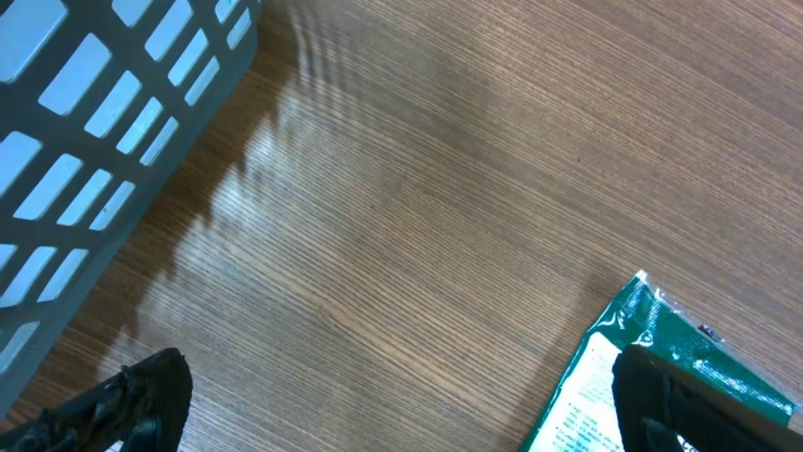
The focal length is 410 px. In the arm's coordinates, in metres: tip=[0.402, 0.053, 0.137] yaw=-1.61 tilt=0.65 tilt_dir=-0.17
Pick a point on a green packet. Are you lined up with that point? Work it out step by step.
Green packet: at (645, 320)
Going straight down, the gripper lands at: (375, 330)
Gap right in the picture ≈ 0.165 m
Gap up in the picture ≈ 0.005 m
Picture right, in the arm's axes = (cos(yaw), sin(yaw)) = (cos(-1.61), sin(-1.61)) = (-0.039, -0.999)
Picture up, in the arm's axes = (-sin(yaw), cos(yaw)) = (0.999, -0.039)
Move = gap right × picture right + gap up × picture up = 0.165 × (-0.039, -0.999) + 0.005 × (0.999, -0.039) = (-0.001, -0.165) m
Goal = tip + move = (0.402, 0.053) + (-0.001, -0.165) = (0.401, -0.112) m
Distance to move = √((-0.001)² + (-0.165)²) = 0.165 m
Lined up (within 0.02 m)? 0.165 ≥ 0.02, so no
